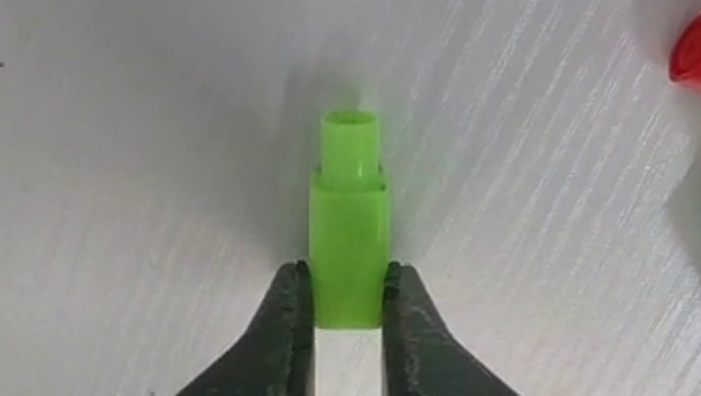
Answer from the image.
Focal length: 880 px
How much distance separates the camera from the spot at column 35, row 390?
0.166 meters
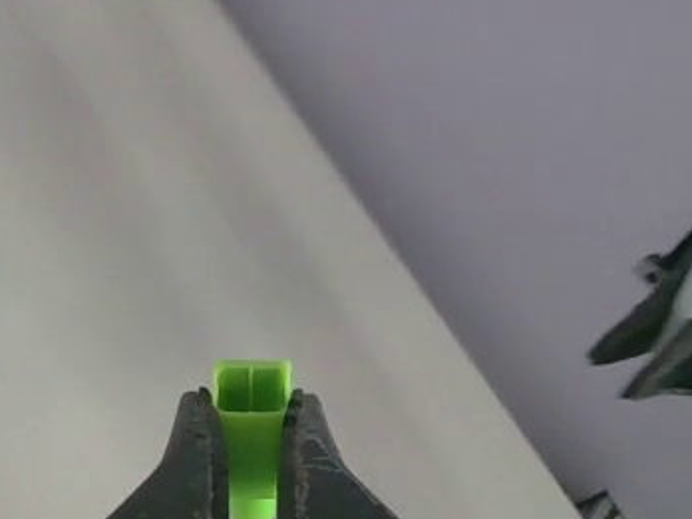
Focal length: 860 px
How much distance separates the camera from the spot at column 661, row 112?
0.755 meters
